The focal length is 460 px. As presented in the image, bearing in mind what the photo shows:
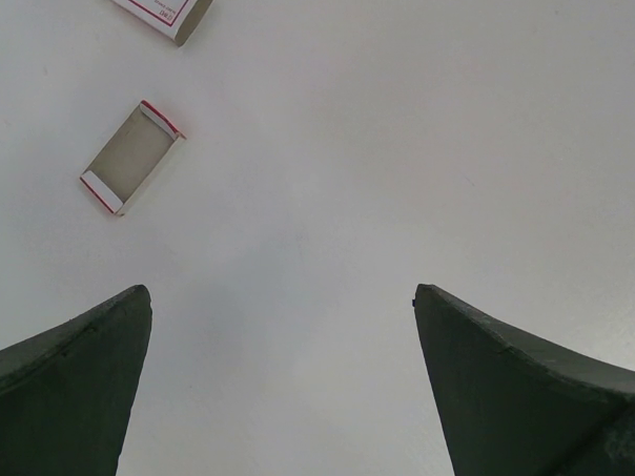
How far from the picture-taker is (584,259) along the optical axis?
244mm

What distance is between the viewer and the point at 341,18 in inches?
11.08

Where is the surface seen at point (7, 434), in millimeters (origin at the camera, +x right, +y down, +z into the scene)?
(-50, 32, 70)

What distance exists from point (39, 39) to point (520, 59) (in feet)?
1.067

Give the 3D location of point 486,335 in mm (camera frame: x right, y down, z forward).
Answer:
(37, 21, 101)

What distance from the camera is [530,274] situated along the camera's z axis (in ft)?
0.813

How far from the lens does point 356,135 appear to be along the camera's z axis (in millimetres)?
272

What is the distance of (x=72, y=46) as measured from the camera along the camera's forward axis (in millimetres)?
313

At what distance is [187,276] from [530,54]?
0.779 ft

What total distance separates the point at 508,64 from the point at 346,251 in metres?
0.139

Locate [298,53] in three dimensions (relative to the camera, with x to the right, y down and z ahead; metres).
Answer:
(-0.013, -0.115, 0.284)

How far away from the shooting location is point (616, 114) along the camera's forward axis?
0.250m

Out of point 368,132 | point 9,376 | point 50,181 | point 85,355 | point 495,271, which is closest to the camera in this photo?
point 9,376

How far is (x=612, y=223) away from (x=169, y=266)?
0.823ft

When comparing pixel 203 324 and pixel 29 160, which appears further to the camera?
pixel 29 160

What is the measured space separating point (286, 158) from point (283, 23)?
8.8 centimetres

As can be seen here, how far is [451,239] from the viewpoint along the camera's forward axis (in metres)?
0.257

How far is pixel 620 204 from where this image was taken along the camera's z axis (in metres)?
0.244

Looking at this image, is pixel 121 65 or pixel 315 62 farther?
pixel 121 65

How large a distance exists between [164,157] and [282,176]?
0.079m

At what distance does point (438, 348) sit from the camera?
131mm

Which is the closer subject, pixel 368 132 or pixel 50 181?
pixel 368 132

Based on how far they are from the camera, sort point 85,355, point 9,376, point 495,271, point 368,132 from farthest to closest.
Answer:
1. point 368,132
2. point 495,271
3. point 85,355
4. point 9,376
